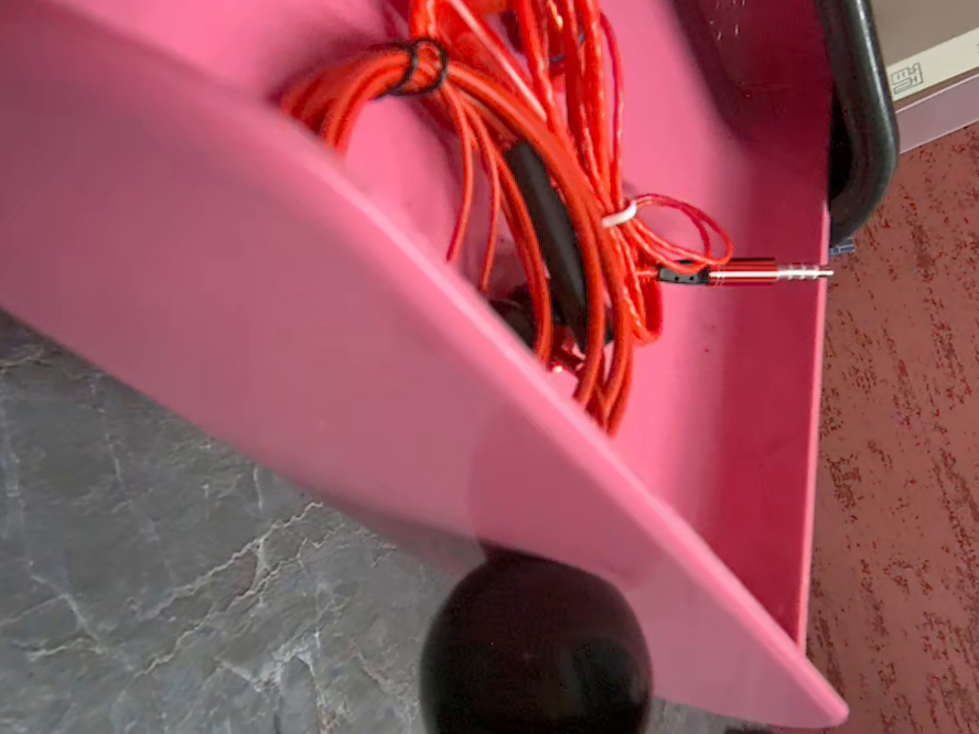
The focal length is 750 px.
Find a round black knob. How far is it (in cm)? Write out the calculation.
Pixel: (535, 654)
Edges: (421, 664), (647, 714)
Span in pixels = sqrt((647 - 421)^2 + (714 - 664)^2) = 231 px
Actual span ≈ 2.8 cm
Distance from the camera = focal length * actual span / span in pixels = 750 * 2.8 / 231 = 9.1 cm
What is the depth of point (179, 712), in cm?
17.8
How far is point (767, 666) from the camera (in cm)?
11.5
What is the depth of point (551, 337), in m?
0.116
